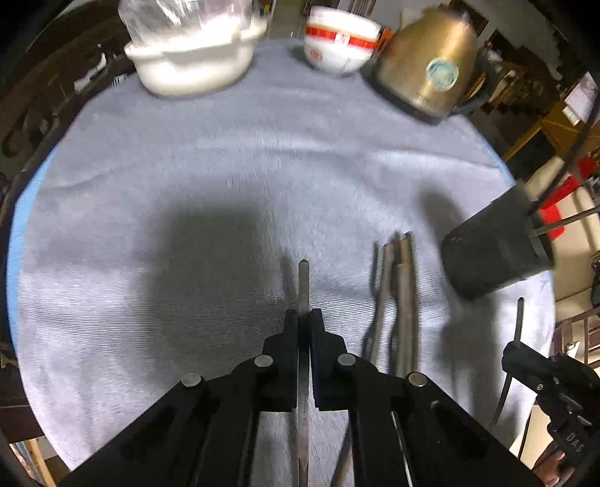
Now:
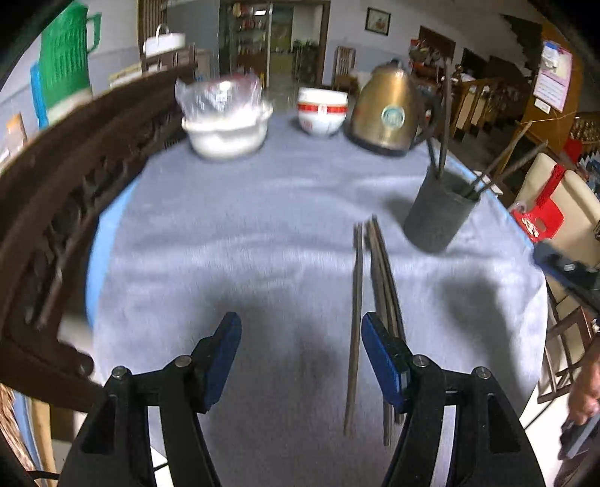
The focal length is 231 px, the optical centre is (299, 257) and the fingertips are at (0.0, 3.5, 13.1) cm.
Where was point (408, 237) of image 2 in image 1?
[445, 269]
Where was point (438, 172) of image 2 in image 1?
[534, 209]
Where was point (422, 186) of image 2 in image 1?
[493, 207]
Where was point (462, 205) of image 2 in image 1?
[539, 259]
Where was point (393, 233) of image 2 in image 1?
[428, 263]
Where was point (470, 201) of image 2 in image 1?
[548, 260]
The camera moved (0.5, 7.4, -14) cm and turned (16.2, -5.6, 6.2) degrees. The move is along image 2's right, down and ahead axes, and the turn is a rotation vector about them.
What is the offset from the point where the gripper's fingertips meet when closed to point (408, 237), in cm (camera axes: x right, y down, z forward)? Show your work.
In image 1: (445, 269)
Lens distortion: too large to triangulate
Depth by eye ≈ 30.0 cm
Right of the camera ≈ 15.5 cm
Down from the camera ≈ -2.8 cm
From the fingertips = (right, down, depth) - fingertips = (15.5, -2.8, 30.0) - (0.0, 3.5, 13.1) = (15.5, -6.3, 16.9) cm
Is that point where the fingertips would close? no
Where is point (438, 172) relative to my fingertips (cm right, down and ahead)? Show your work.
In image 1: (534, 209)
Lens distortion: too large to triangulate
Depth by eye ≈ 21.6 cm
Right of the camera ≈ 15.9 cm
Down from the camera ≈ -9.7 cm
From the fingertips = (right, down, depth) - fingertips = (15.9, -9.7, 21.6) - (0.0, 3.5, 13.1) = (15.9, -13.2, 8.5) cm
Is that point where the fingertips would close? no
